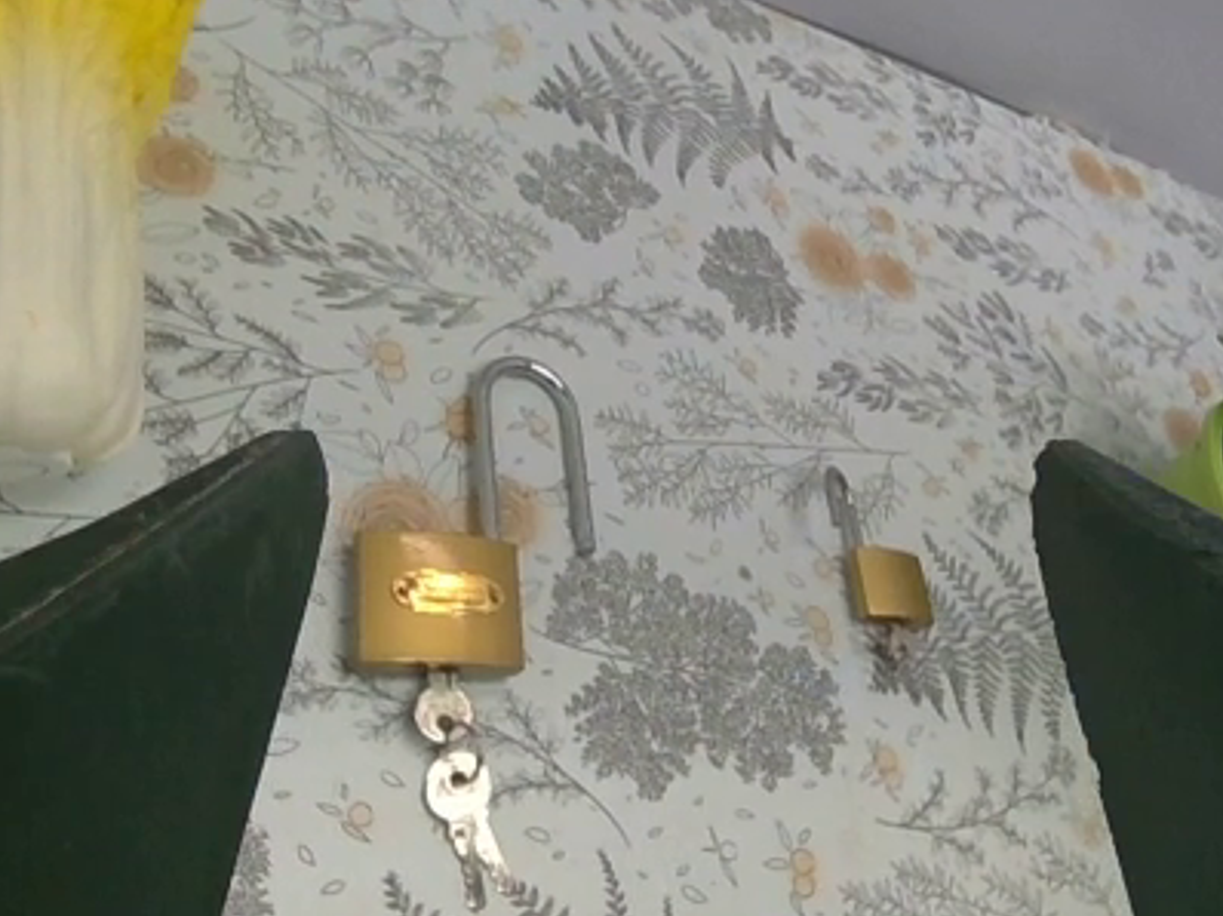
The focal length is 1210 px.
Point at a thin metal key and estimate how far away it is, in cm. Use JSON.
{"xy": [459, 779], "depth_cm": 38.0}
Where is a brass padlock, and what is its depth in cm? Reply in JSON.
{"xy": [434, 588], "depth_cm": 39.4}
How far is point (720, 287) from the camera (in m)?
0.565
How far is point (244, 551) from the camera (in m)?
0.125
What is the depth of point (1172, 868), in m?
0.107
